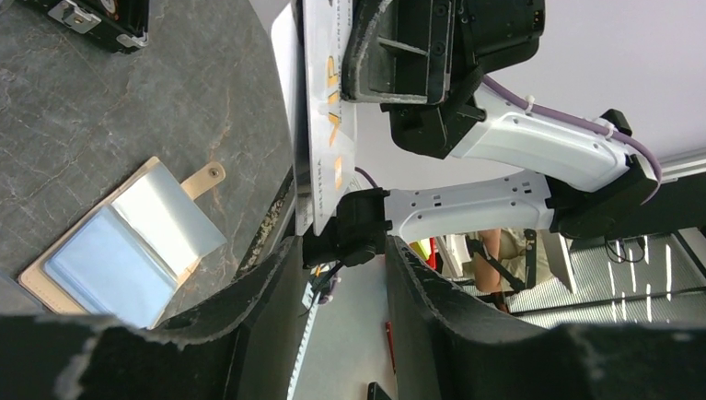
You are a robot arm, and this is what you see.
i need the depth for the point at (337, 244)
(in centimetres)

roughly 52.0 cm

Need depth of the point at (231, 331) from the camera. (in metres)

roughly 0.063 m

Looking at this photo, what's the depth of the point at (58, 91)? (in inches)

roughly 12.2 in

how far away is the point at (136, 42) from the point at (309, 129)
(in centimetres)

roughly 32.2 cm

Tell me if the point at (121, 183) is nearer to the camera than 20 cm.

no

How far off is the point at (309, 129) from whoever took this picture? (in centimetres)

roughly 10.7 cm

